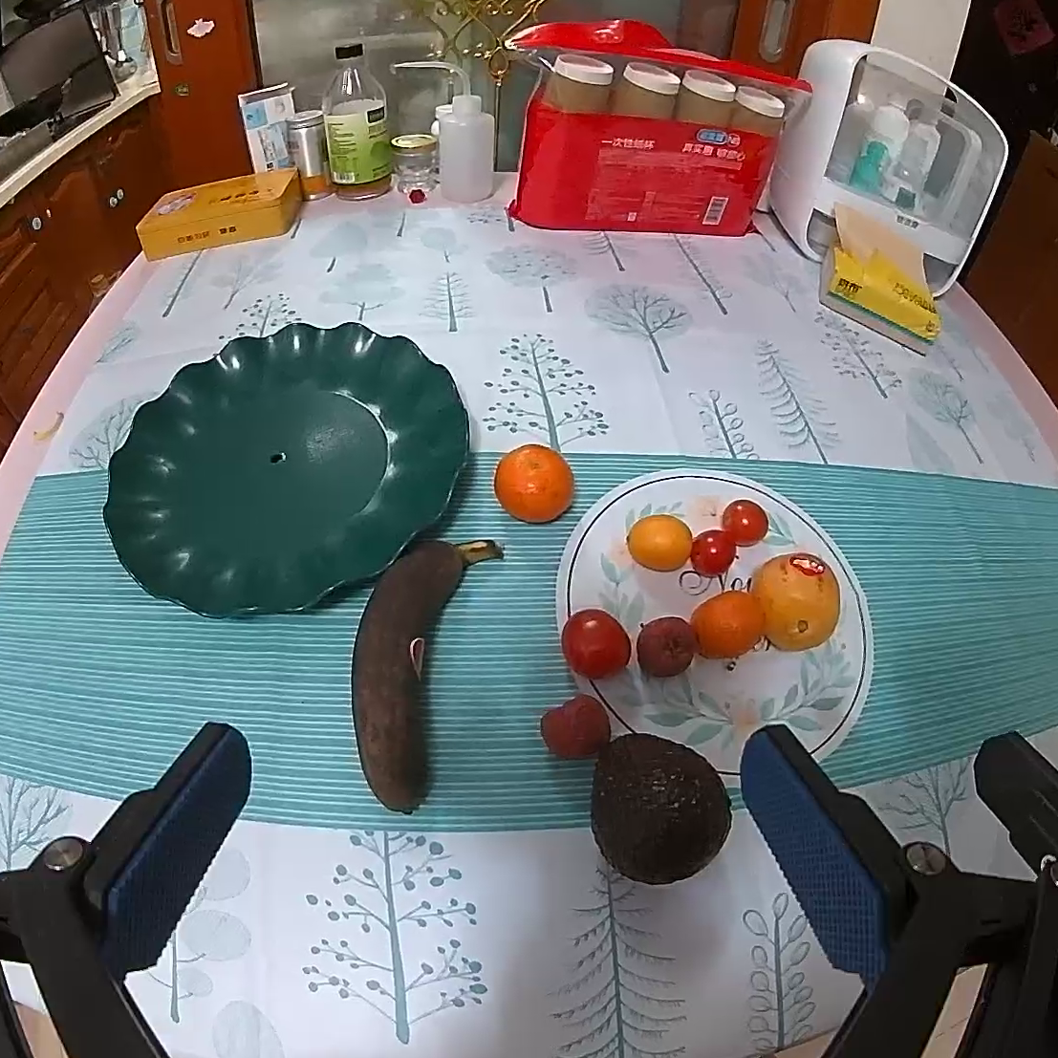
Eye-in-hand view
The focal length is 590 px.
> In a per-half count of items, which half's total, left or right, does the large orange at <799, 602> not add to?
left
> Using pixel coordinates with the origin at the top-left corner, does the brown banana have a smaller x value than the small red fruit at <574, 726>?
yes
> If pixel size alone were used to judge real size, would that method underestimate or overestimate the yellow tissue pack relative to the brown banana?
underestimate
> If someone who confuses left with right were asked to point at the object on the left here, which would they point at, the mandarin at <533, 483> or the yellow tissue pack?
the yellow tissue pack
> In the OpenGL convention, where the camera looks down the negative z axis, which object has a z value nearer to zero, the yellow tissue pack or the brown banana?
the brown banana
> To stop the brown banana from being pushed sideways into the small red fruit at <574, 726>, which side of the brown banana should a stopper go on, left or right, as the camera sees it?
right
